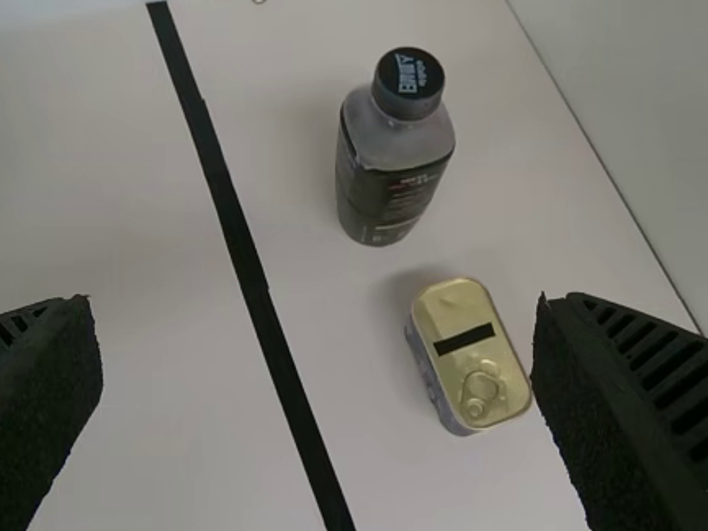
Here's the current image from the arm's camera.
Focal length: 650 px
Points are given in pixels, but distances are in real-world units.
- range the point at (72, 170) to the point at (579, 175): 40.9 centimetres.
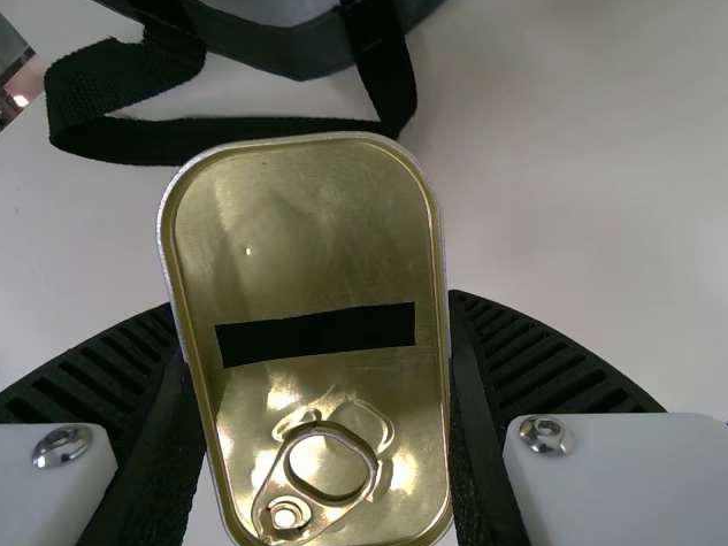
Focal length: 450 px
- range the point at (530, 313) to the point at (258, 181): 19.1 centimetres.
